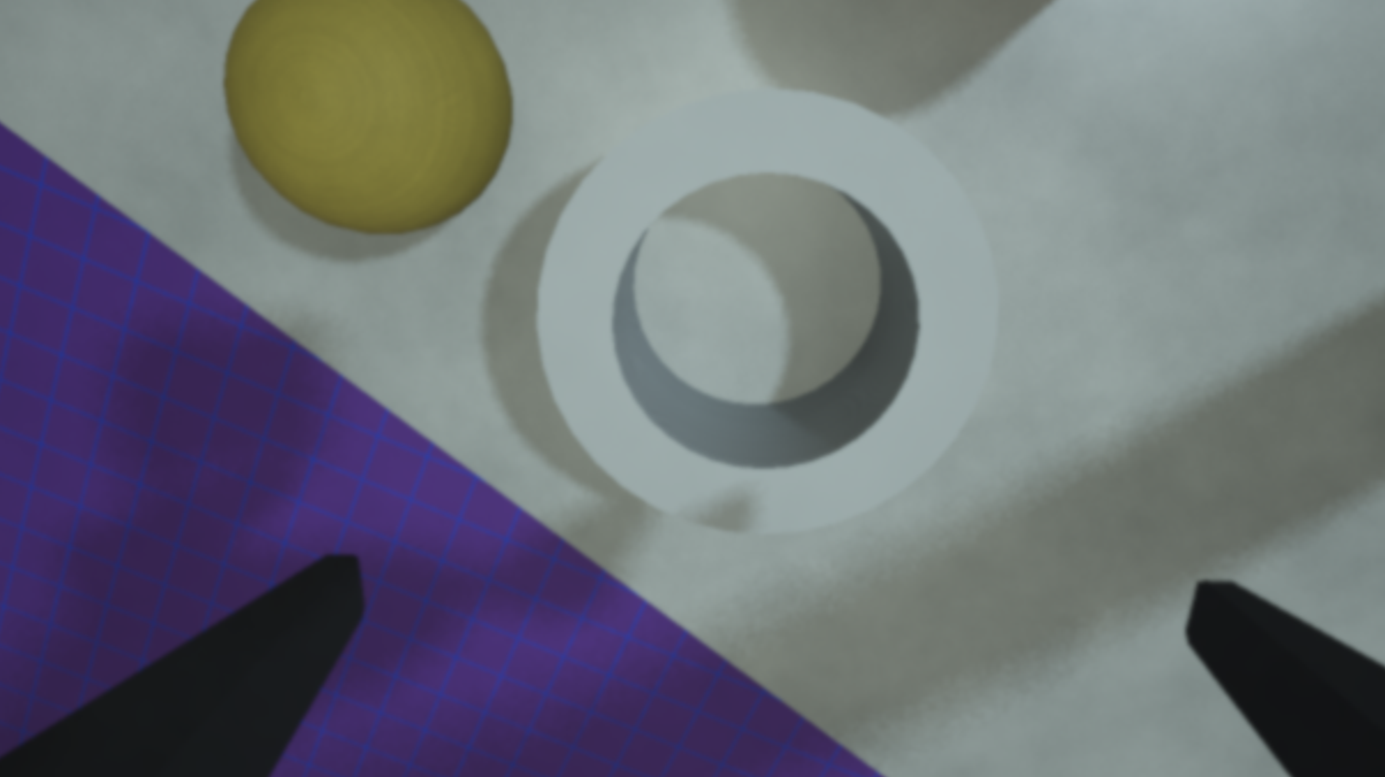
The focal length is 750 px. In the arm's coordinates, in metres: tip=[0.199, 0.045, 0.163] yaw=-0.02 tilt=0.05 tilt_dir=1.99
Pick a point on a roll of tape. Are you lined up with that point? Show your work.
Roll of tape: pixel (820, 428)
Going straight down, the gripper lands at: (744, 324)
Gap right in the image ≈ 0.021 m
Gap up in the image ≈ -0.022 m
Image right, in the arm's axes = (cos(yaw), sin(yaw)) = (cos(-0.02), sin(-0.02)) = (1.000, -0.020)
Image up, in the arm's axes = (-sin(yaw), cos(yaw)) = (0.020, 1.000)
Move = gap right * image right + gap up * image up = 0.021 * (1.000, -0.020) + (-0.022) * (0.020, 1.000) = (0.021, -0.022) m
Goal = tip + move = (0.199, 0.045) + (0.021, -0.022) = (0.220, 0.023) m
Length of the move = sqrt(0.021^2 + (-0.022)^2) = 0.030 m
Lined up (within 0.02 m)? 0.030 >= 0.02, so no
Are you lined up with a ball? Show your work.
Ball: pixel (369, 95)
Going straight down, the gripper lands at: (744, 324)
Gap right in the image ≈ -0.083 m
Gap up in the image ≈ 0.064 m
Image right, in the arm's axes = (cos(yaw), sin(yaw)) = (cos(-0.02), sin(-0.02)) = (1.000, -0.020)
Image up, in the arm's axes = (-sin(yaw), cos(yaw)) = (0.020, 1.000)
Move = gap right * image right + gap up * image up = -0.083 * (1.000, -0.020) + 0.064 * (0.020, 1.000) = (-0.082, 0.066) m
Goal = tip + move = (0.199, 0.045) + (-0.082, 0.066) = (0.117, 0.111) m
Length of the move = sqrt((-0.082)^2 + 0.066^2) = 0.105 m
Lined up (within 0.02 m)? 0.105 >= 0.02, so no
